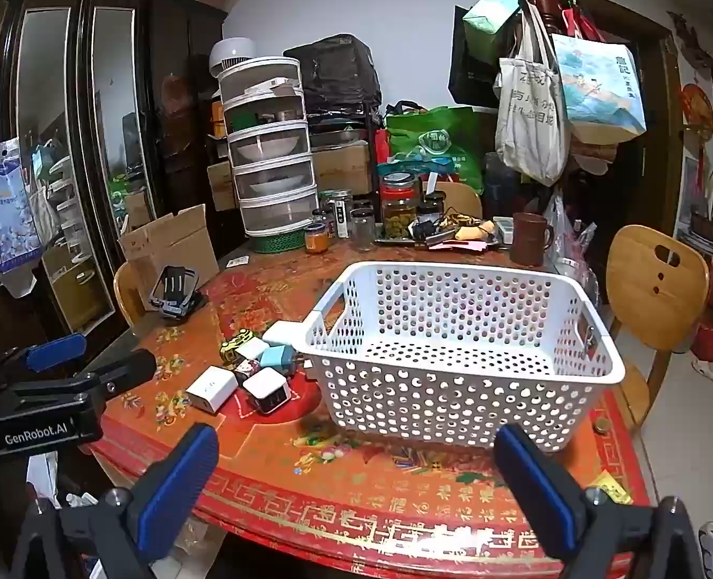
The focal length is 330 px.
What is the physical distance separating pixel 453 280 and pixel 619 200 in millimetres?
1005

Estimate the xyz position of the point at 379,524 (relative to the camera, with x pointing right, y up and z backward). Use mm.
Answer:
(21, -210, -238)

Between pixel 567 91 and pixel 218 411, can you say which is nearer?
pixel 218 411

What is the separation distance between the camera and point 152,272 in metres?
0.641

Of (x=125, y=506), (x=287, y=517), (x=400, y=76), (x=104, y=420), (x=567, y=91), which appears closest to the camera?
(x=125, y=506)

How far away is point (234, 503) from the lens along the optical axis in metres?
0.263

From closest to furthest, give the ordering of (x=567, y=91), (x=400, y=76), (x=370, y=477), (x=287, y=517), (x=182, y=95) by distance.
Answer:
(x=287, y=517)
(x=370, y=477)
(x=567, y=91)
(x=182, y=95)
(x=400, y=76)

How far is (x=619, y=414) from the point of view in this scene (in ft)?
0.967

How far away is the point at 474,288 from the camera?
0.415 meters

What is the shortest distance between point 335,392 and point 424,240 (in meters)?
0.601

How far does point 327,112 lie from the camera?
3.953 ft

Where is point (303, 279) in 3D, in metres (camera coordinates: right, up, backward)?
(-0.122, 0.023, -0.744)

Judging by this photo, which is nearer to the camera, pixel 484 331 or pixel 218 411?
pixel 218 411

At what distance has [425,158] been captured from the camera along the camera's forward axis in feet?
4.077

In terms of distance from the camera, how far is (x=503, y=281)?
0.397 meters

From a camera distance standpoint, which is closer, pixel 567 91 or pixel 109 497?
pixel 109 497

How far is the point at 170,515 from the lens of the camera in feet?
0.211

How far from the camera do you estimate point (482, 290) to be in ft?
1.354

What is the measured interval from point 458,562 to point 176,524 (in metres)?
0.247

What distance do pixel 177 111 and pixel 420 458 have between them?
158.3 centimetres

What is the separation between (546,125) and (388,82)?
90.1cm

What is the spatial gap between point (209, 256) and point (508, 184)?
1.175m

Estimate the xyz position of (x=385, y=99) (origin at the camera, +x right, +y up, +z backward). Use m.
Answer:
(0.141, 0.951, -1.428)
